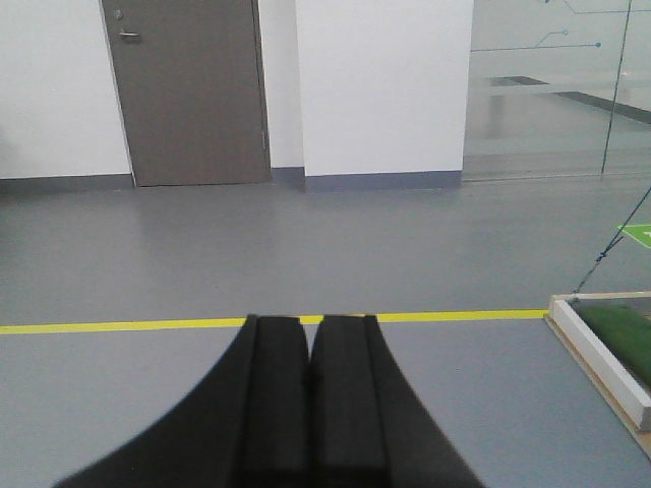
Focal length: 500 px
What's the z-distance of the grey door @ (189, 90) from the camera?
Options: 5.9 feet | 3.4 feet | 10.3 feet
Answer: 10.3 feet
What's the z-distance of point (77, 351) from the camera?
Options: 2.7 feet | 5.5 feet
Answer: 5.5 feet
What's the z-distance of point (264, 121) from the camera?
Options: 10.5 feet | 3.0 feet | 1.6 feet | 5.6 feet
Answer: 10.5 feet
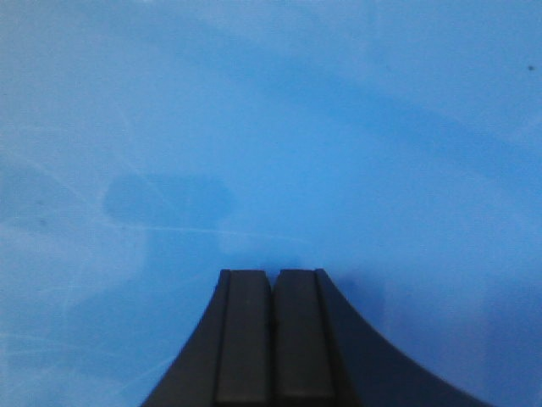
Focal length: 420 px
What's the z-distance of the blue door panel @ (271, 127) from the camera?
Options: 0.7 feet | 1.2 feet | 0.4 feet
Answer: 0.4 feet
What's the z-distance of point (230, 262) from the camera?
Options: 0.7 feet | 0.4 feet | 1.1 feet | 0.3 feet
Answer: 0.4 feet
What's the z-distance of point (491, 281) from the camera?
Options: 0.3 feet | 0.1 feet | 0.2 feet | 0.4 feet
Answer: 0.4 feet
